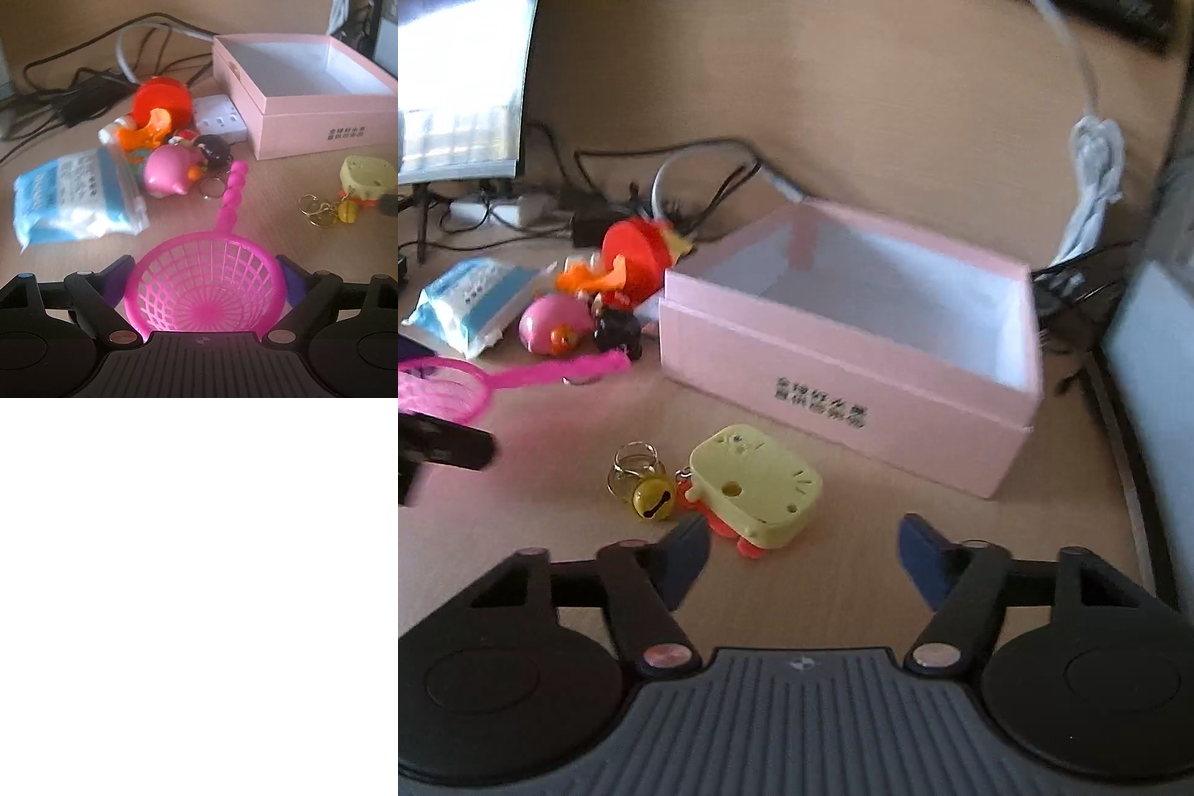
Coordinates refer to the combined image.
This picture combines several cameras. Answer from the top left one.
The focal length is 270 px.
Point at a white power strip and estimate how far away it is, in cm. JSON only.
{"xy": [219, 118], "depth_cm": 27.6}
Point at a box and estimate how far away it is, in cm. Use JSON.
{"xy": [327, 125], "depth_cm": 23.3}
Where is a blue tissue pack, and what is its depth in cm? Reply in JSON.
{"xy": [75, 194], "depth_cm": 18.6}
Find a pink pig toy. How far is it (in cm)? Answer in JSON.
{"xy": [168, 172], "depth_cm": 21.2}
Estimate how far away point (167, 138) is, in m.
0.251
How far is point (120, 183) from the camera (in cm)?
20.4
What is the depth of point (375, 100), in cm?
21.9
